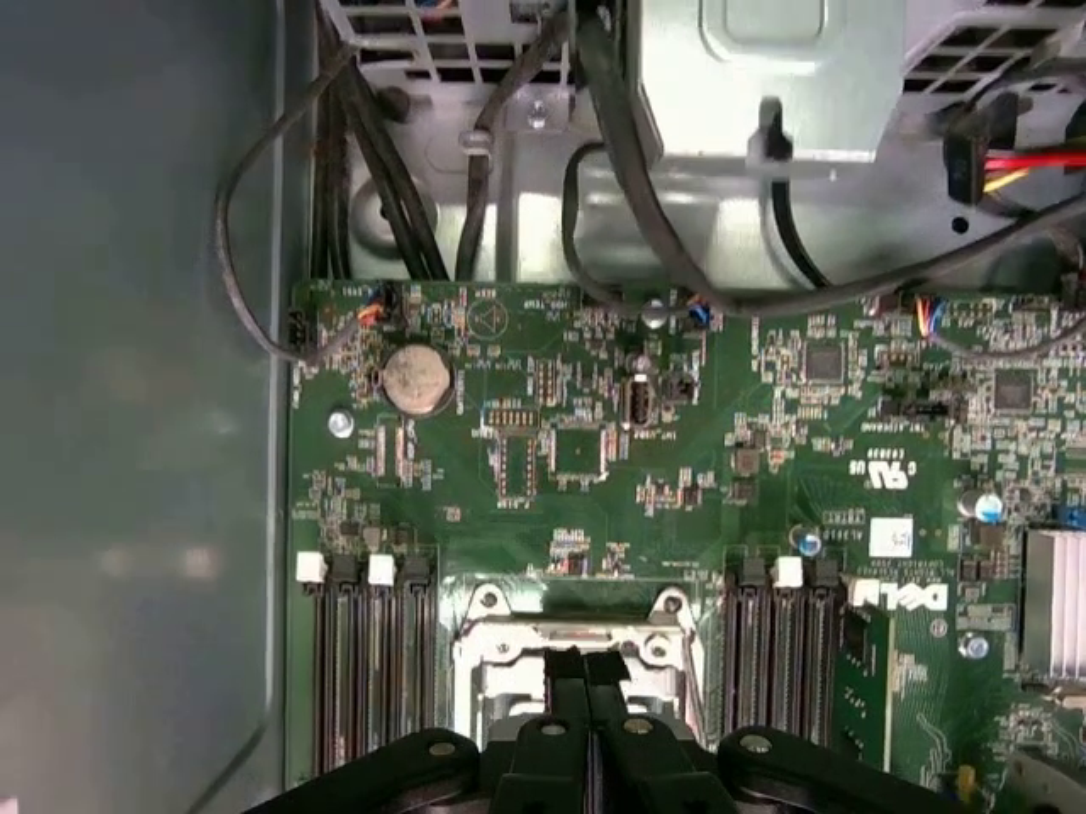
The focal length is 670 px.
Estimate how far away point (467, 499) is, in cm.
20.5
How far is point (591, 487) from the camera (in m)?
0.205
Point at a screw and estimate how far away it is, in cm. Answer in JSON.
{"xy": [755, 745], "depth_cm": 10.4}
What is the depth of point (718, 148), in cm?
12.2
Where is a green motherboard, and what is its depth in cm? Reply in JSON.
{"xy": [832, 484], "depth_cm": 20.4}
